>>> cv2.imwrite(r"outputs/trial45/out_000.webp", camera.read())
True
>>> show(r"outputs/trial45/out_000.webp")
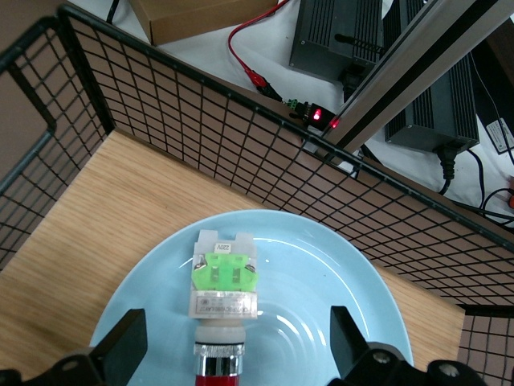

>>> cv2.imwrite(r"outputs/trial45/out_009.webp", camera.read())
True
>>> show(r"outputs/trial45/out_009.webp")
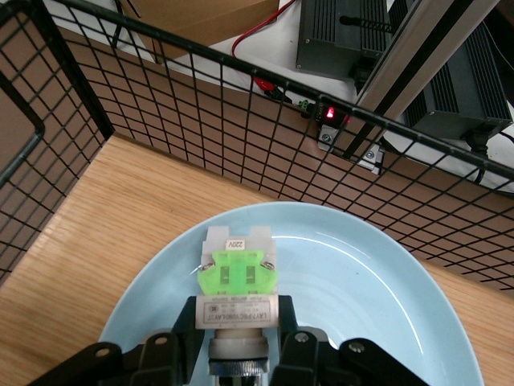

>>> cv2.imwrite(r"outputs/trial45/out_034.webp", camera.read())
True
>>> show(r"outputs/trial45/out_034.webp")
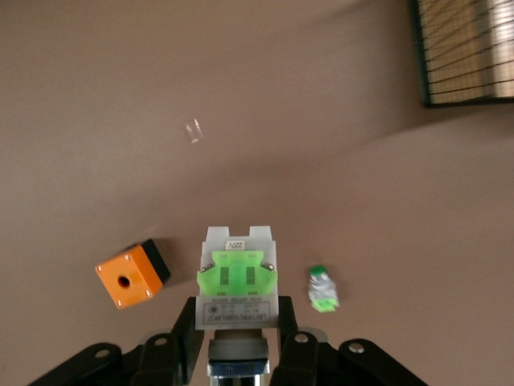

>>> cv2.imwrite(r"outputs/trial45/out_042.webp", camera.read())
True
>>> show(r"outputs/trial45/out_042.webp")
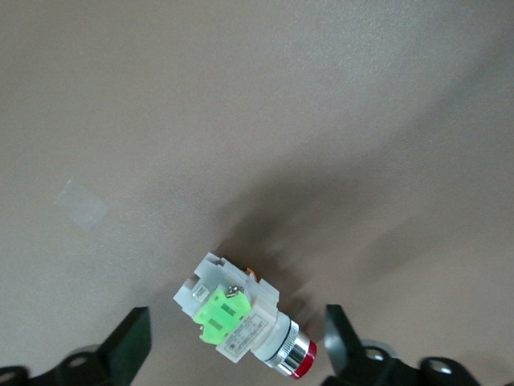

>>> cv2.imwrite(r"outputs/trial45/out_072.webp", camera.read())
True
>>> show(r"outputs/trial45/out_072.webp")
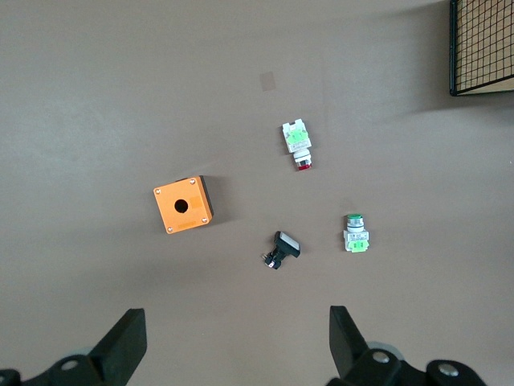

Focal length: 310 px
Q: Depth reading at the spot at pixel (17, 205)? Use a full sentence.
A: The spot at pixel (17, 205) has a depth from the camera of 554mm.
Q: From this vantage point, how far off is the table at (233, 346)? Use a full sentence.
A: From the viewpoint of this photo, the table at (233, 346) is 596mm away.
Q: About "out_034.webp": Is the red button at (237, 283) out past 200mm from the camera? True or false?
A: false
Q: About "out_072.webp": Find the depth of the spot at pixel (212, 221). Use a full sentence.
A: The camera sees the spot at pixel (212, 221) at a depth of 562mm.
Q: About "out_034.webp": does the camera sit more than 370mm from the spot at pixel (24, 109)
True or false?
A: true
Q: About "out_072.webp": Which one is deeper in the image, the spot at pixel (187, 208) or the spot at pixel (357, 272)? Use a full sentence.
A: Comparing the spot at pixel (357, 272) with the spot at pixel (187, 208), the object at greater depth is the spot at pixel (357, 272).
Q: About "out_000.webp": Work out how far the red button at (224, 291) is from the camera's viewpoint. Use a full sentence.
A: The red button at (224, 291) has a depth from the camera of 167mm.
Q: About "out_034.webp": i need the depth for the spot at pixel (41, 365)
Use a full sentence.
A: Relative to the camera, the spot at pixel (41, 365) sits at a depth of 647mm.
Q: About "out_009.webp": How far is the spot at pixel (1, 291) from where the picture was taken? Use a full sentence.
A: The distance between the lens and the spot at pixel (1, 291) is 157mm.
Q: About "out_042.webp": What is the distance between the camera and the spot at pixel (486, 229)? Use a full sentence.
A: The camera sees the spot at pixel (486, 229) at a depth of 165mm.
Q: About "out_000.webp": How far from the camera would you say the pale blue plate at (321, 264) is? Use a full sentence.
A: The pale blue plate at (321, 264) lies at roughly 207mm from the camera.
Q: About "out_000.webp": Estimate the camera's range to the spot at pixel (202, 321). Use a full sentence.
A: The estimated depth of the spot at pixel (202, 321) from the camera is 169mm.
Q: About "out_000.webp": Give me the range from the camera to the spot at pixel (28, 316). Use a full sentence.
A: In camera coordinates, the spot at pixel (28, 316) has a depth of 169mm.
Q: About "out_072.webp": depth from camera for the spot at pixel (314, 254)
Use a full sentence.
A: Measured from the camera, the spot at pixel (314, 254) is 572mm away.
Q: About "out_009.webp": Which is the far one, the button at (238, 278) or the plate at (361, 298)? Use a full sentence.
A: Depth comparison of the button at (238, 278) and the plate at (361, 298): the farther is the plate.
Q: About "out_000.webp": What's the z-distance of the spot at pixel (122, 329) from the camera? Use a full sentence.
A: The estimated depth of the spot at pixel (122, 329) from the camera is 127mm.
